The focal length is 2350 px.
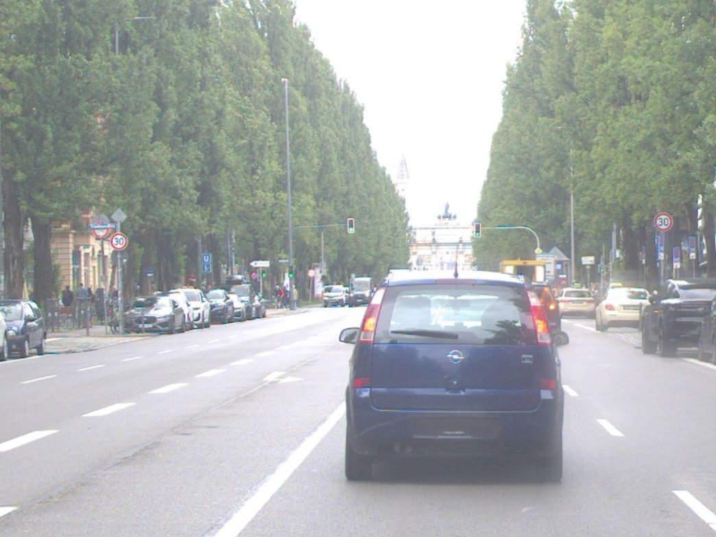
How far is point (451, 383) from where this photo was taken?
1698 centimetres

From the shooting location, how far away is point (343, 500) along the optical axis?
647 inches

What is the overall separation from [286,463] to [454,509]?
380 cm

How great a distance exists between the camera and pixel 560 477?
17.2 m

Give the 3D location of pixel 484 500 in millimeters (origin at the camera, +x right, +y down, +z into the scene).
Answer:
(888, 1623, 16488)

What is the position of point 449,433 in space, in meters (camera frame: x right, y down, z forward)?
(0.66, 1.19, 17.03)

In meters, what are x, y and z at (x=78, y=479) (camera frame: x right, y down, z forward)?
(-2.16, 1.62, 18.27)

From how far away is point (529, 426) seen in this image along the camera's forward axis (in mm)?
16951

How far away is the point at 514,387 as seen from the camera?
16980mm

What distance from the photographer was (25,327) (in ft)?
180

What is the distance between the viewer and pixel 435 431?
54.9ft

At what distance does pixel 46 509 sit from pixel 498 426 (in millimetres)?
3423

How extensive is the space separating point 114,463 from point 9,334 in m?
33.4

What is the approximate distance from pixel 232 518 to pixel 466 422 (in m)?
2.39

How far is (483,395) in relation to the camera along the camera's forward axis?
17.0 m

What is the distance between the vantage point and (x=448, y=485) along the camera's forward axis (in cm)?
1778
